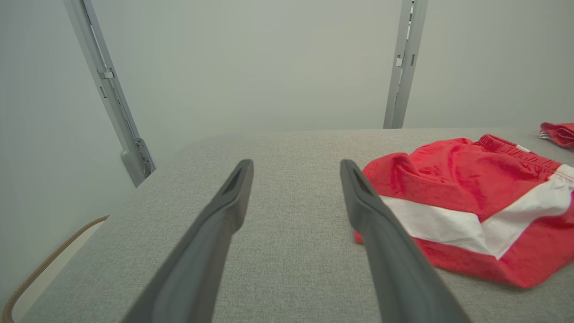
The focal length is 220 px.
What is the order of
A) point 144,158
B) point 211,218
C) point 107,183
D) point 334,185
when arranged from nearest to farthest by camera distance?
point 211,218 → point 334,185 → point 107,183 → point 144,158

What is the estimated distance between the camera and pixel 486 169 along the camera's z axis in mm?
245

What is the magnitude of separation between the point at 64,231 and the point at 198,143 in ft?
1.392

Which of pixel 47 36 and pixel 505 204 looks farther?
pixel 47 36

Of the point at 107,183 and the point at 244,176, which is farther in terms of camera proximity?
the point at 107,183

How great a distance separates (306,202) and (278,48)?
0.567m

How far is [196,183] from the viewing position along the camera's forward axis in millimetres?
358

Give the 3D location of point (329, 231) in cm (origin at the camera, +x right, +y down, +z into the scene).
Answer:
(5.0, 8.9, 25.4)

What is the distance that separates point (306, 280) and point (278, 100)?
647mm

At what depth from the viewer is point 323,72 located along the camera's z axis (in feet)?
2.364

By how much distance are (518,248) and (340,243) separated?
0.173m

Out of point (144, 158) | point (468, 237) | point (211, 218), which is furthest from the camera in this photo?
point (144, 158)

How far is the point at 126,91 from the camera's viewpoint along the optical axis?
0.777 m

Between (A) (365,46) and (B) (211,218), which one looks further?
(A) (365,46)

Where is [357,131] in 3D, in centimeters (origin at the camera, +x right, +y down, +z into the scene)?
(16.0, -5.3, 49.4)

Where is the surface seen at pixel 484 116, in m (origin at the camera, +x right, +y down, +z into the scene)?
(0.714, -0.140, 0.767)

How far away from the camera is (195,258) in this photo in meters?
0.062

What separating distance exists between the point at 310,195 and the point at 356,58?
56.7cm

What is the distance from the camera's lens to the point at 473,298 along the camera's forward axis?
18.8cm

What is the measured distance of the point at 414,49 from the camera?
0.675m

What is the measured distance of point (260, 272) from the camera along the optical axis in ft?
0.723

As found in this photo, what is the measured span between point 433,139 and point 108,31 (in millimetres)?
977

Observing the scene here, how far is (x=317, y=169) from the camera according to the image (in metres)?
0.358
